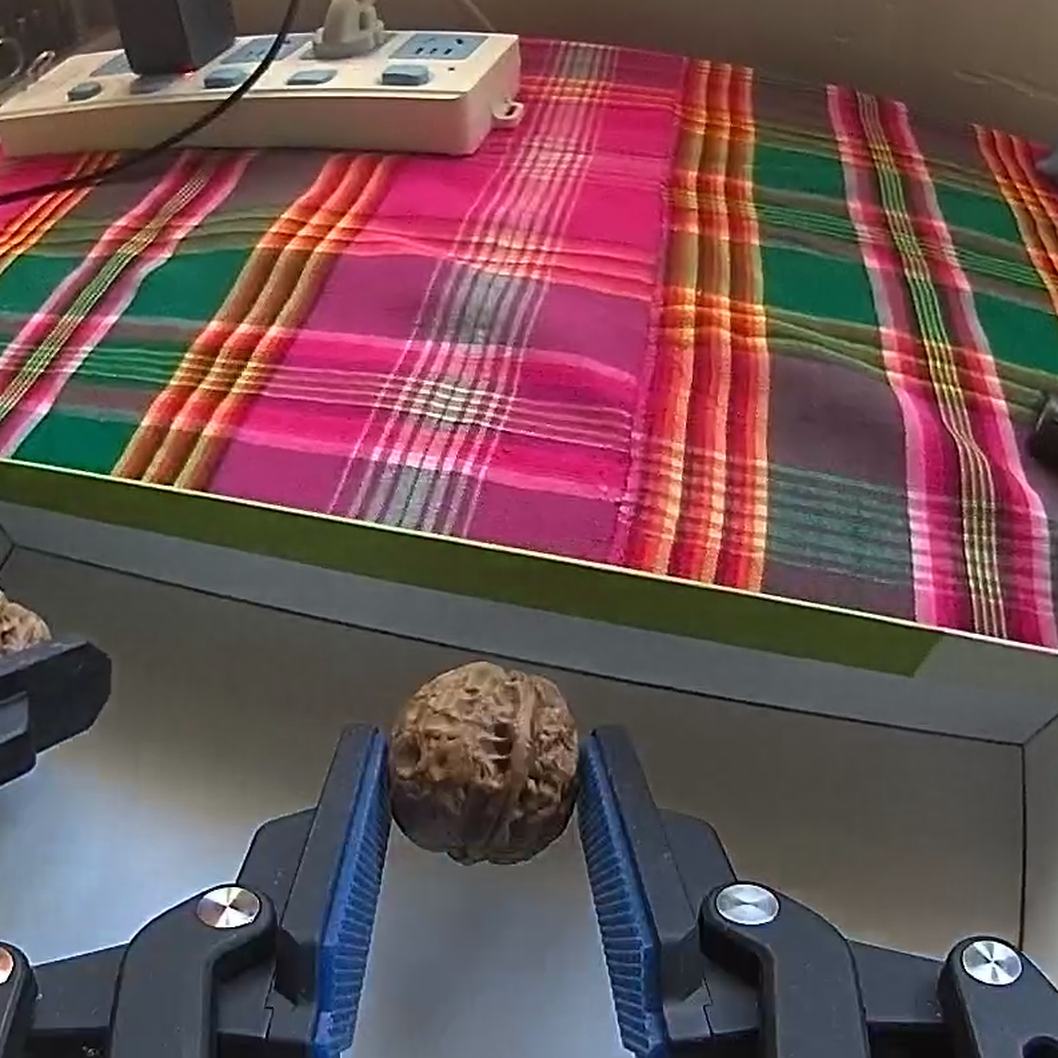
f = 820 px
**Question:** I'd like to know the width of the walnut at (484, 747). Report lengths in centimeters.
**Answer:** roughly 2.5 cm

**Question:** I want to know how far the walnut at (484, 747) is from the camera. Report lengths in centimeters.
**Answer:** Depth: 10.6 cm.

